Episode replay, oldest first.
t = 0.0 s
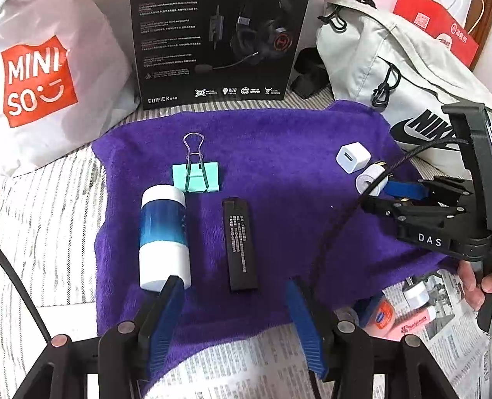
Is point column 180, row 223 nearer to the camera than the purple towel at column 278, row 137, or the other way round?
Point column 180, row 223.
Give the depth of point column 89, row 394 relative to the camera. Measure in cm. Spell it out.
Ten centimetres.
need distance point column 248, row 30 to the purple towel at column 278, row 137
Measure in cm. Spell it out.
Fifteen centimetres.
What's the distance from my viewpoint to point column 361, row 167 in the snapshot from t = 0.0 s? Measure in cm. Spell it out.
Twenty-six centimetres.
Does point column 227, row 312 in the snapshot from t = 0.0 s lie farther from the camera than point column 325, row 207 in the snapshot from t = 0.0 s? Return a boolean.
False
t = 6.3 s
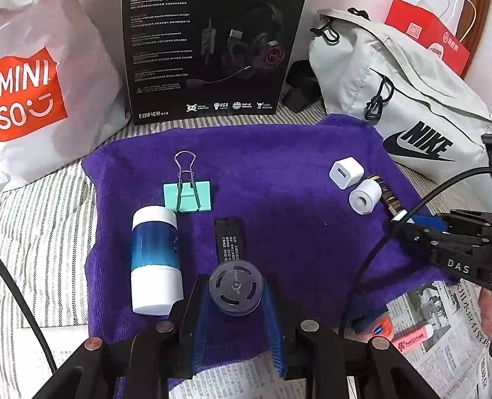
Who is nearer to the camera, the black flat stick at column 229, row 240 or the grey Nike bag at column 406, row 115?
The black flat stick.
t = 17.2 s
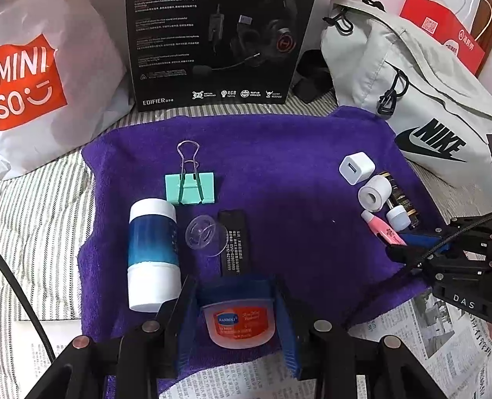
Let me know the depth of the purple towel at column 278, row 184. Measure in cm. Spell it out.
Twenty-three centimetres.
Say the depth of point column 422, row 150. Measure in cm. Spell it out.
Twenty-eight centimetres.
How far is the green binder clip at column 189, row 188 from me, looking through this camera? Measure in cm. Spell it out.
Twenty centimetres.
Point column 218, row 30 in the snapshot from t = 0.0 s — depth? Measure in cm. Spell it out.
Twenty-three centimetres.
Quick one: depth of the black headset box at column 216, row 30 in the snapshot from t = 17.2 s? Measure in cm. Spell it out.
Twenty-two centimetres.
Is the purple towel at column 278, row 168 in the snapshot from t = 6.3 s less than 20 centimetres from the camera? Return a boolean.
False
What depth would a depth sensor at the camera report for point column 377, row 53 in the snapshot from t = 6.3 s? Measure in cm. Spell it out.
Twenty-three centimetres.
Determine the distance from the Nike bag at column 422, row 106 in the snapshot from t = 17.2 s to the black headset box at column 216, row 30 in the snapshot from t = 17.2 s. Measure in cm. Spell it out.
Twenty-seven centimetres.
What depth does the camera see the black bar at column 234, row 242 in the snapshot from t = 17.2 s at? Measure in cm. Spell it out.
Seventeen centimetres.
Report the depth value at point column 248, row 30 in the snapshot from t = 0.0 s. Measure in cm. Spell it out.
Twenty-four centimetres.
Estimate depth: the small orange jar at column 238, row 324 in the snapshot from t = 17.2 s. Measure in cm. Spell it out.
Ten centimetres.
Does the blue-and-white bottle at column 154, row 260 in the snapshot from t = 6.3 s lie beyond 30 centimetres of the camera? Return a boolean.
False
